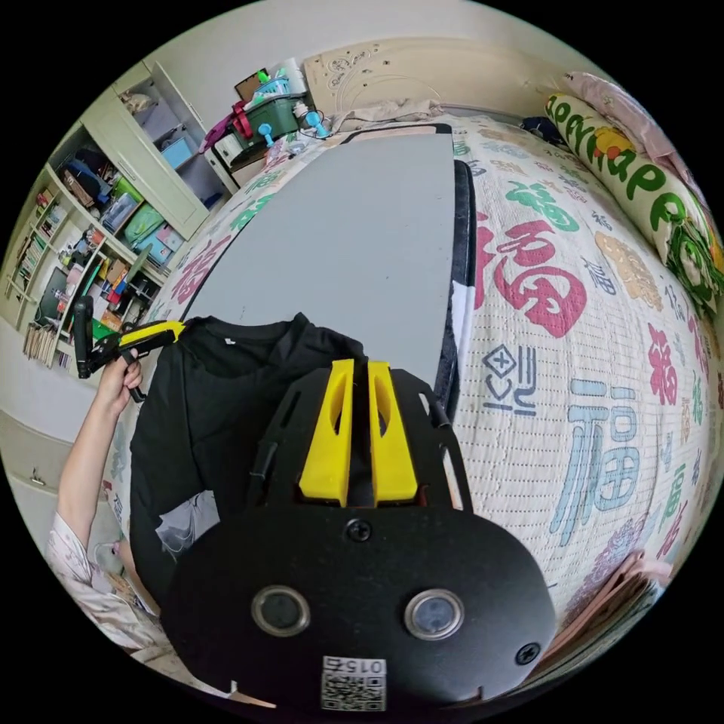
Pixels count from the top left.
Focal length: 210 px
depth offset pixel (198, 225) relative to pixel (327, 271): 1.445m
depth offset pixel (192, 311) relative to pixel (455, 376): 0.183m
depth offset pixel (207, 432) relative to pixel (471, 452): 0.068m
d(pixel (198, 225), pixel (327, 271)): 2.790m
camera range to pixel (488, 280): 0.233m
